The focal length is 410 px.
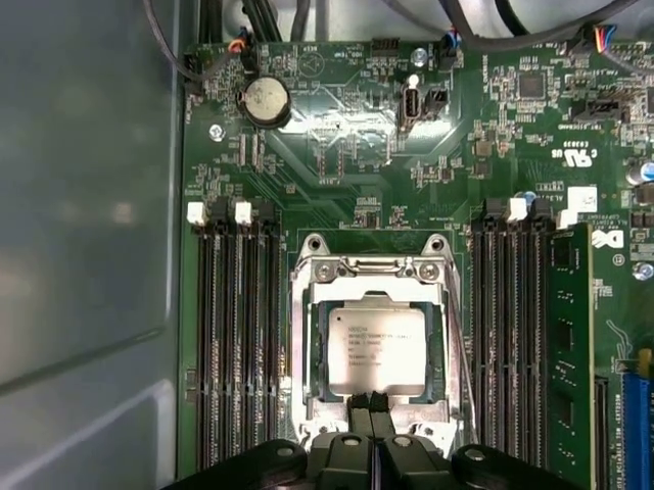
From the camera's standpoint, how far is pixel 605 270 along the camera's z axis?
0.595 ft

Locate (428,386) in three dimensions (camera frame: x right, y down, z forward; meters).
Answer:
(0.046, 0.059, 0.178)

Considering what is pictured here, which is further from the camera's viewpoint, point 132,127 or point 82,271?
point 132,127

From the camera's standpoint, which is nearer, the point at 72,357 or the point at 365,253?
the point at 72,357

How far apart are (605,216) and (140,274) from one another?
20.3 centimetres

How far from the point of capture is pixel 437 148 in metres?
0.19

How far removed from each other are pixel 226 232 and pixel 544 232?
0.14 meters

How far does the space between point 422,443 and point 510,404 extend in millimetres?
88

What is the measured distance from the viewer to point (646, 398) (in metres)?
0.17

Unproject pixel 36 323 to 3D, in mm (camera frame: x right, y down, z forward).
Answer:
(-74, 18, 102)

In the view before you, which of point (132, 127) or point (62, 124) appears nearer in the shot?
point (62, 124)

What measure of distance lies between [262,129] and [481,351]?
0.468 feet

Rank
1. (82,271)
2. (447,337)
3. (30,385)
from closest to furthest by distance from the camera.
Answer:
(30,385) < (82,271) < (447,337)

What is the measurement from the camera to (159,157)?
174mm

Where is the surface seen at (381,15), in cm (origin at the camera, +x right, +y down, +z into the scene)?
(2.9, -12.0, 20.4)

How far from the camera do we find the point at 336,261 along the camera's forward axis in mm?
180

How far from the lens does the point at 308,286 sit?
7.23 inches

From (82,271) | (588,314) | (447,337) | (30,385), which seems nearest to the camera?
(30,385)

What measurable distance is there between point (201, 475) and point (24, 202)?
0.255 feet

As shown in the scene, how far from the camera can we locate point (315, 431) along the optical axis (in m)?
0.18

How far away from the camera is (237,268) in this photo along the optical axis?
184 mm

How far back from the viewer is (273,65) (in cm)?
19.0

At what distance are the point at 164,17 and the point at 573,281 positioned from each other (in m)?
0.20
